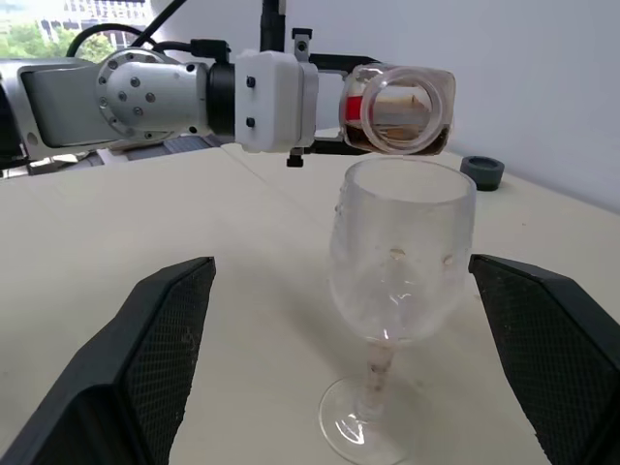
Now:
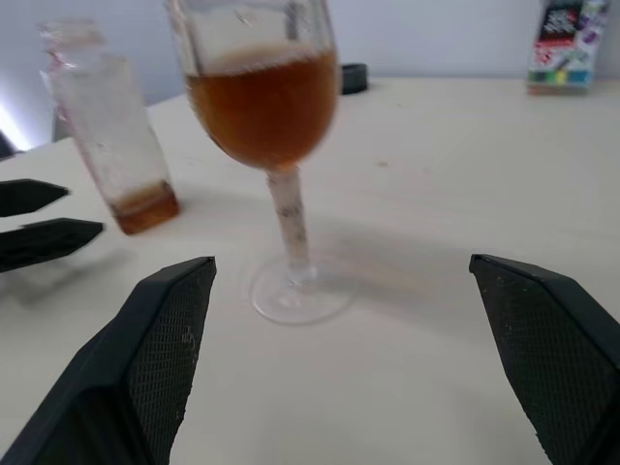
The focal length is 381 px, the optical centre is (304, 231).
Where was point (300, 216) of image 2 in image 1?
[385, 373]
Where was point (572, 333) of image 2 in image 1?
on the gripper
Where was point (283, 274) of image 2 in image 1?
[353, 398]
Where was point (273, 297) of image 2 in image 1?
[338, 420]
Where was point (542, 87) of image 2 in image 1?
out of view
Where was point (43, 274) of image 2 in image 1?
hidden
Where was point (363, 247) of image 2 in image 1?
[432, 401]
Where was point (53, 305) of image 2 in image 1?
hidden
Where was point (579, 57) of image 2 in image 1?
out of view
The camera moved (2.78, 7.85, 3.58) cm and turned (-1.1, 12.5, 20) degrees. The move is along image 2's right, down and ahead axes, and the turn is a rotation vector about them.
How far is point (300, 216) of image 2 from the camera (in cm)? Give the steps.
Match in image 1: (385, 373)
Lens distortion: small
Corrected for the turn = (385, 373) rotated by (1.1, -12.5, -20) degrees = (342, 339)
Parallax in y = 339 − 216 = 123 px
Pixels from centre = 339 − 231 = 108 px
Depth = (focal length × move down − pixels from centre × move ahead) / parallax = (381 × 7.85 − 108 × 3.58) / 123 = (2990.85 − 386.64) / 123 = 2604.21 / 123 = 21.2 cm
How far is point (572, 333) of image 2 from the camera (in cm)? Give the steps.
Match in image 1: it moves with the camera, so can't triangulate
Estimated depth ≈ 6.5 cm
